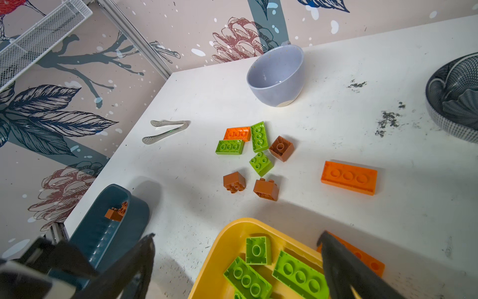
Input: Scanning the image from right to left, would you reach the small brown lego seen at (266, 189) after or before the gripper?
a) after b) before
Output: b
Input: If you read the image row by row starting at the bottom edge, which of the green brick seen at (304, 279) or the small brown lego seen at (266, 189) comes up first?
a) the small brown lego b) the green brick
Output: b
Input: Suppose a hand presses on the camera-view left side of the small brown lego seen at (266, 189) and shoves it sideways; will the small brown lego seen at (266, 189) go toward the gripper or away from the gripper?
a) toward the gripper b) away from the gripper
Output: b
Input: Which side of the gripper, from the camera's view, would an incorrect description put the green brick seen at (304, 279) on, right or left?
a) left b) right
Output: a
